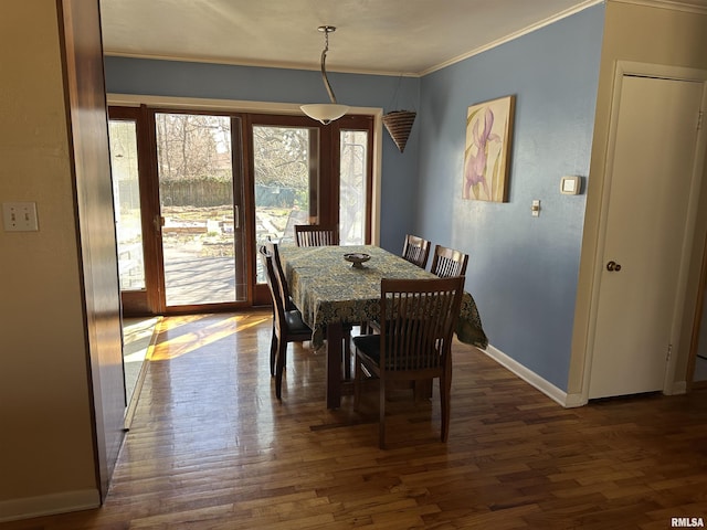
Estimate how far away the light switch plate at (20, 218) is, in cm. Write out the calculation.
Opposite edges: (3, 216), (37, 216)
Physical size: about 13.7 cm
Apparent size = 37 - 3 = 34 px
Focal length: about 490 px
Depth = focal length * physical size / apparent size = 490 * 13.7 / 34 = 197.4 cm
